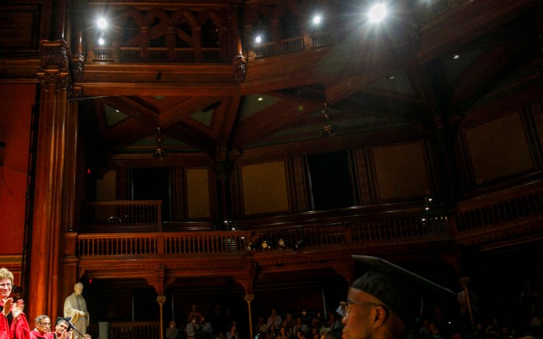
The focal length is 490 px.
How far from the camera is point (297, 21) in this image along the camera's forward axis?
13804mm

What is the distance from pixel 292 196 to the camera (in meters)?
15.4

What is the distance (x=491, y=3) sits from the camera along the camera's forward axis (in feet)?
38.5

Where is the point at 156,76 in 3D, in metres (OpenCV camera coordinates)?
(-2.89, -2.28, 12.08)

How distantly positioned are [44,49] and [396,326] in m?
11.5

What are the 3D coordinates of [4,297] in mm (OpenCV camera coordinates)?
(-2351, 1117, 3875)

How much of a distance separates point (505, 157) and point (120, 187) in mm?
10768

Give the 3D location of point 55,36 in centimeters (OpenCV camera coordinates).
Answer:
(-525, -324, 1153)

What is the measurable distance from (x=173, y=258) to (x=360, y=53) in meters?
6.62

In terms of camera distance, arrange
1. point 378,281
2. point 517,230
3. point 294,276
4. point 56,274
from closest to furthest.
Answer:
point 378,281
point 56,274
point 517,230
point 294,276

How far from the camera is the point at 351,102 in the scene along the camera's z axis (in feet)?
49.5

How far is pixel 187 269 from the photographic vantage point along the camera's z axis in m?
11.8

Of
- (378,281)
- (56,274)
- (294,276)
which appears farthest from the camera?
(294,276)

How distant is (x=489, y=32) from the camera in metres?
12.6

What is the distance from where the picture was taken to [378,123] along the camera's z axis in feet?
52.6

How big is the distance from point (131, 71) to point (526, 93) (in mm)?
10067

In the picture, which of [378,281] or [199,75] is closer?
[378,281]

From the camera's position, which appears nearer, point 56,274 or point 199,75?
point 56,274

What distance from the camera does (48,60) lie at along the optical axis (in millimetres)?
11132

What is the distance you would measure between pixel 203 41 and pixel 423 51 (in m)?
5.53

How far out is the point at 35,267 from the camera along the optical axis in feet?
31.2

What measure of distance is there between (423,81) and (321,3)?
3652 mm
